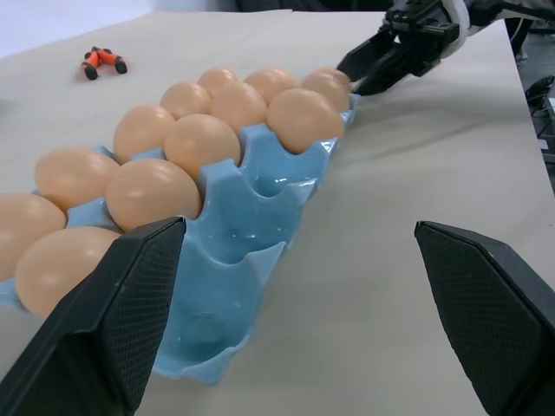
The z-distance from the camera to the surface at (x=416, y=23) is 0.272 m.
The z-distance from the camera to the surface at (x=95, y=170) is 0.173 m.
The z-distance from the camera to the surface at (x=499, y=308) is 0.066 m.
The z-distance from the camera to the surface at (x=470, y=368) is 0.075 m.
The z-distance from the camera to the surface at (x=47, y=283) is 0.119 m.
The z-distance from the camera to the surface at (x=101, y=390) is 0.060 m.
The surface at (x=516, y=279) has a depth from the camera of 0.064 m.
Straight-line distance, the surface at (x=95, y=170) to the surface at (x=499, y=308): 0.177 m.
